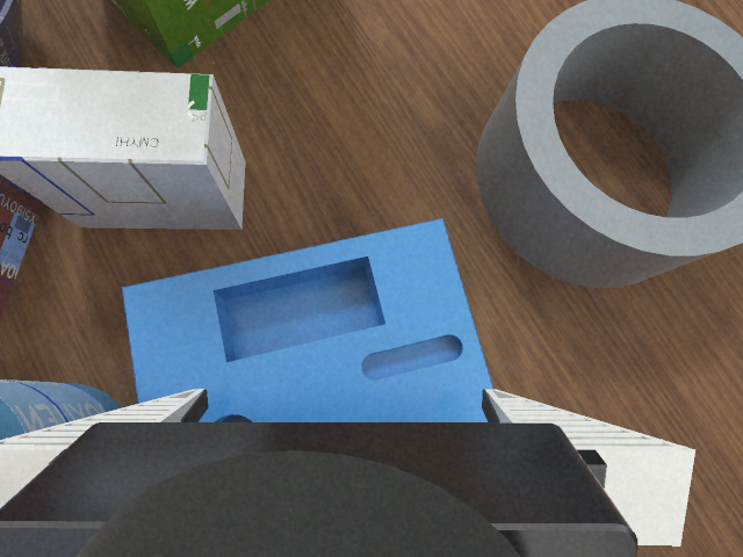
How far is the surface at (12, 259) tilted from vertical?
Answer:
Approximately 0 degrees.
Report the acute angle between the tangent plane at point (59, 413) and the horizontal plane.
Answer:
Approximately 90 degrees.
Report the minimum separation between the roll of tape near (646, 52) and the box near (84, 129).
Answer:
Approximately 9.9 cm.
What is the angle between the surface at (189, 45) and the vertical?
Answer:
Approximately 0 degrees.
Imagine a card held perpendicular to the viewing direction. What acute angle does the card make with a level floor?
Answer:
Approximately 14 degrees.
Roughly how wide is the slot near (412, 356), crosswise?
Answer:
Approximately 0.9 cm.
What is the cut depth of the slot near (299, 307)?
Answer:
Approximately 1.8 cm.
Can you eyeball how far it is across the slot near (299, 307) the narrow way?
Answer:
Approximately 2.5 cm.
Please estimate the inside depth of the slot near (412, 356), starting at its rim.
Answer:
Approximately 0.6 cm.
